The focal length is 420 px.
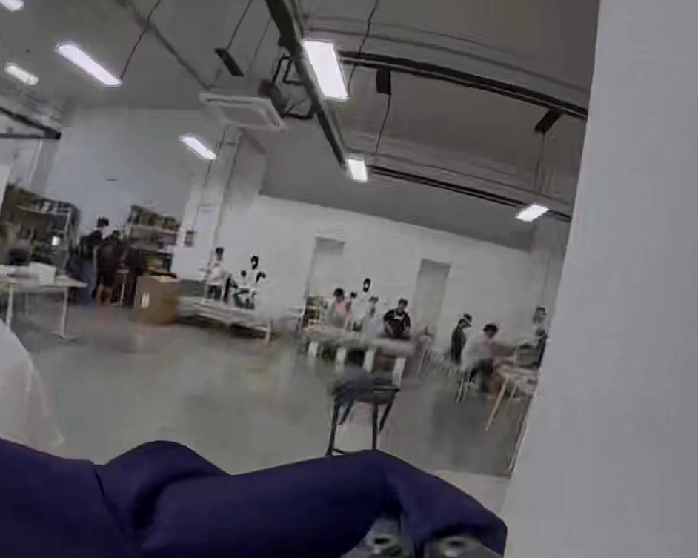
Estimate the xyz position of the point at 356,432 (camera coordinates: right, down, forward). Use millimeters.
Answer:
(36, 1084, 2869)

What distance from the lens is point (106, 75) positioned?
4842 millimetres

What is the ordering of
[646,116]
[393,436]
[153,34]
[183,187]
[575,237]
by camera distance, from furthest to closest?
[183,187]
[153,34]
[393,436]
[575,237]
[646,116]

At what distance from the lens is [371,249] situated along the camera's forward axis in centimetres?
788.4

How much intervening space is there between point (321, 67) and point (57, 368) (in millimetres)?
4074

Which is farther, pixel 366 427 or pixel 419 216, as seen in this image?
pixel 419 216

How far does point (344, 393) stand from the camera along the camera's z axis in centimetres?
271.3

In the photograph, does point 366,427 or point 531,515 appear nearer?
point 531,515

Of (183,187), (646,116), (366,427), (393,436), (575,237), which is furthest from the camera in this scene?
(183,187)

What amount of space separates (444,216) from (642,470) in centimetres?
761.5

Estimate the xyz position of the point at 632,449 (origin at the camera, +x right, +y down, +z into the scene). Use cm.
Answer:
(47.2, 28.1, 55.7)

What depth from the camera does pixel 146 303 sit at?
706.3cm

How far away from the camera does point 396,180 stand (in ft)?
26.202

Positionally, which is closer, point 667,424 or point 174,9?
point 667,424

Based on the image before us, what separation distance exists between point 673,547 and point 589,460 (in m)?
0.321

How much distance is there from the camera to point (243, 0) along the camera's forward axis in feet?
18.349

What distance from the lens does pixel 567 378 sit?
894mm

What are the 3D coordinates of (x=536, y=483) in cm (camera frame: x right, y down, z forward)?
(45.9, 50.8, 89.2)

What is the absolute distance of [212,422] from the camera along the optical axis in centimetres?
347.5

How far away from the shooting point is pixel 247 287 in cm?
798.9

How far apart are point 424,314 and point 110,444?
19.602ft

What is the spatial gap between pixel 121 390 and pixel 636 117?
14.218 ft

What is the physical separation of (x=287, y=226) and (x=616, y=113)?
7.396 metres
